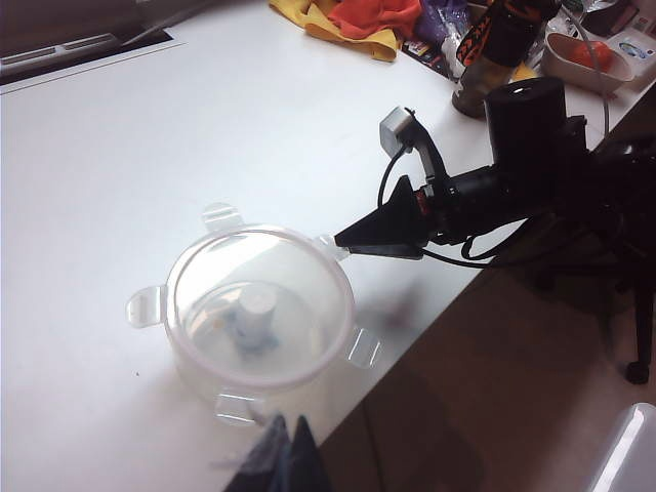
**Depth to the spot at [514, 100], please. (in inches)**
Approximately 14.3 inches.

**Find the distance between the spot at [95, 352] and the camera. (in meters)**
Somewhere near 0.409 meters.

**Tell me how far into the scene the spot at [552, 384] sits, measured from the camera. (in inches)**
Somewhere near 54.5 inches.

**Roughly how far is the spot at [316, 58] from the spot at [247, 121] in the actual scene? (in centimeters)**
Around 21.5 centimeters.

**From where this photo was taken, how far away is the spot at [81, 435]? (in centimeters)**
Somewhere near 36.9 centimeters.

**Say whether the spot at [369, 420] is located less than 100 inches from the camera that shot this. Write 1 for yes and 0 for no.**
1

